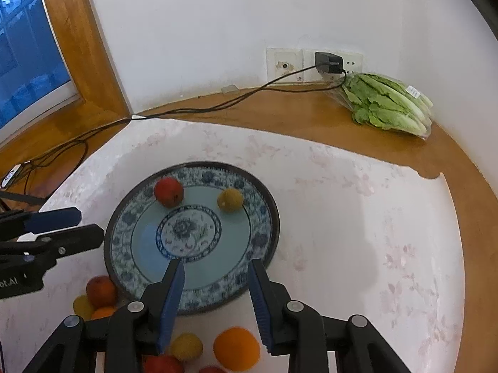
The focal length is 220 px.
With the camera turning rightward, would whatever is at the centre of the current view leave the shot later or earlier than the red apple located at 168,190? Return JSON.
=> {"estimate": "later"}
If something moved straight from the lens to each object at the same pace, which trip, to the orange located at 235,348 or the red apple, would be slower? Return JSON.
=> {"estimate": "the red apple"}
Which way, left or right, should the red apple be pushed, as seen from the camera, to bring it to the middle of the picture? Return JSON.
=> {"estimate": "right"}
Would the camera flash's light be weaker by the time it reached the orange located at 235,348 than at the small yellow-green fruit located at 231,200? Return JSON.
=> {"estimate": "no"}
Rotating the picture 90 degrees counterclockwise, which would sit farther left, the red apple or the orange located at 235,348? Return JSON.
=> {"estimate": "the red apple"}
